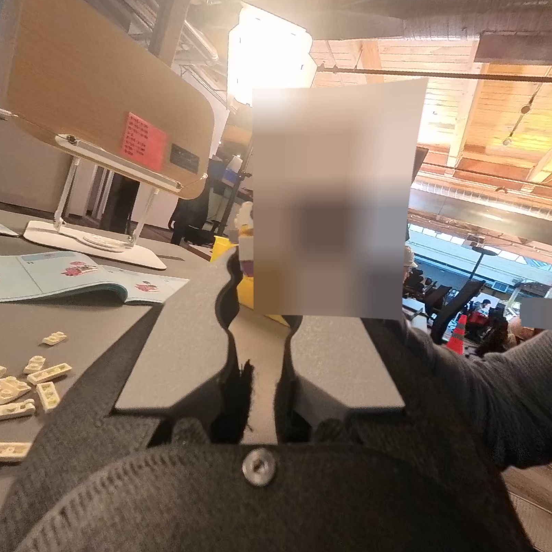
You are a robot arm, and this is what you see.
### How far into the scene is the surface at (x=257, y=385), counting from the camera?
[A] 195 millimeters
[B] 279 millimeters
B

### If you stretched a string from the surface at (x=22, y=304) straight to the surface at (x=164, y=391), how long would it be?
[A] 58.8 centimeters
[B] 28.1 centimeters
B

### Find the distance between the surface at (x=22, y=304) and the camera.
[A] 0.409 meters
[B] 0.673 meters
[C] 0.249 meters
C

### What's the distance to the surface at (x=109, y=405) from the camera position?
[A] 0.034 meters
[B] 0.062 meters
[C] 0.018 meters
B

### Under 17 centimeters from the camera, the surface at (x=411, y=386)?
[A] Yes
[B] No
A

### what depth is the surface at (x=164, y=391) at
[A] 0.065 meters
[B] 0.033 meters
A

